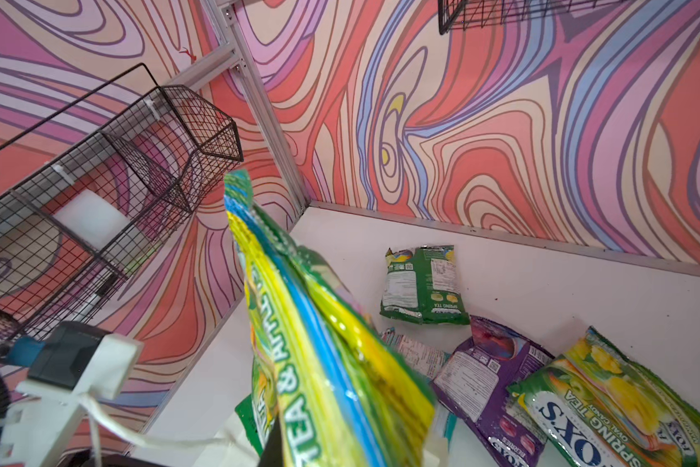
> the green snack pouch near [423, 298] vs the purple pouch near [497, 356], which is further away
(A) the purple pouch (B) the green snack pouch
(B) the green snack pouch
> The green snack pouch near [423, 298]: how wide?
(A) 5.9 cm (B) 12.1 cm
(B) 12.1 cm
